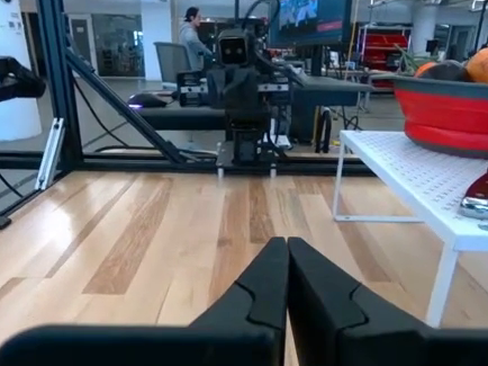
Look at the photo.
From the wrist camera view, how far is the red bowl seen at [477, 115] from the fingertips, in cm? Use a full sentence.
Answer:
The gap between the jaw tips and the red bowl seen at [477, 115] is about 35.8 cm.
